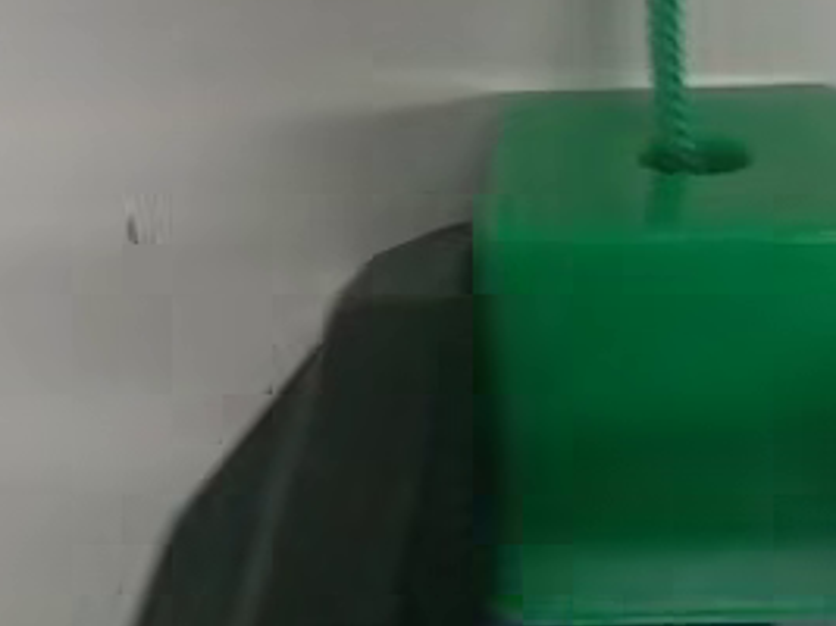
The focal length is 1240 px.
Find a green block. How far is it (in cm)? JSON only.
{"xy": [709, 339], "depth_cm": 7.6}
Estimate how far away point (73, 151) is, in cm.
10.6
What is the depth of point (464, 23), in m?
0.101
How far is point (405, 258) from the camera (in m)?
0.083
